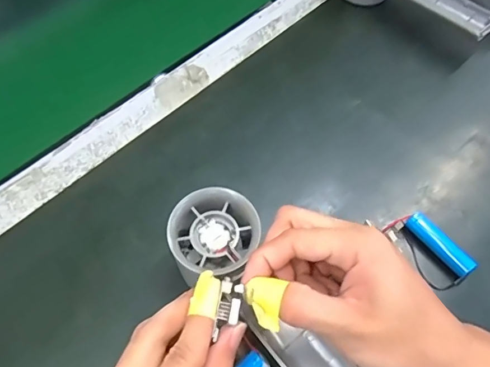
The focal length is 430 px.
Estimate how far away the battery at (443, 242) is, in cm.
30.6
